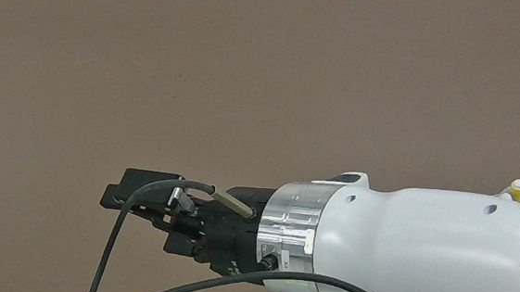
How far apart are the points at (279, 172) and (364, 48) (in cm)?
22.5
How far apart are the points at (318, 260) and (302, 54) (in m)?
0.561
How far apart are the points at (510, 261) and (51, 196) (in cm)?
64.7
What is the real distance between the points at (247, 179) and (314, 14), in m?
0.265
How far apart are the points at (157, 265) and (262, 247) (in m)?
0.429
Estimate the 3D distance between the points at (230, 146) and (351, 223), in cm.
49.2
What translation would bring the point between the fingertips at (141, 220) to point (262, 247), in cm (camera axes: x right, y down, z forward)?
9.5, 1.3, -15.2
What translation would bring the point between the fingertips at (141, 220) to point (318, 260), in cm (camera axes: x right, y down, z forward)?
12.8, 1.9, -18.0
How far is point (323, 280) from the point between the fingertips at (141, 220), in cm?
23.5
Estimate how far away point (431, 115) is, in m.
0.900
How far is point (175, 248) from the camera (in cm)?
61.7
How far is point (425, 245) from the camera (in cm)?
37.1
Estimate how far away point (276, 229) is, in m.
0.443
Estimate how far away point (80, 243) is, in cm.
86.9
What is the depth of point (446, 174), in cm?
89.1
